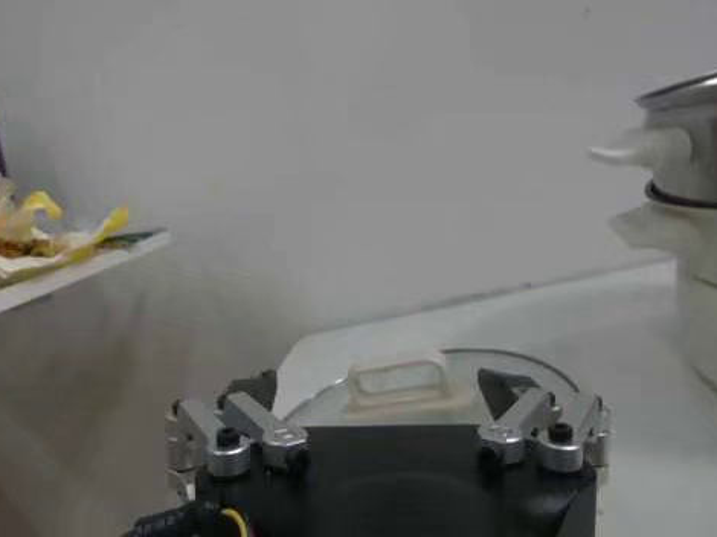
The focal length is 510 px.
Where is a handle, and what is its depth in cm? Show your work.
Position in the image: (644, 148)
Opposite edges: (588, 149), (691, 149)
Size in the image = 691 − 588 = 103 px
Physical size ≈ 7.2 cm
Distance = focal length × physical size ÷ size in the image = 510 × 7.2 ÷ 103 = 35.7 cm
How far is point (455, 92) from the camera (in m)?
0.651
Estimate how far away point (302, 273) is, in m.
0.767
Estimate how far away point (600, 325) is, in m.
0.530
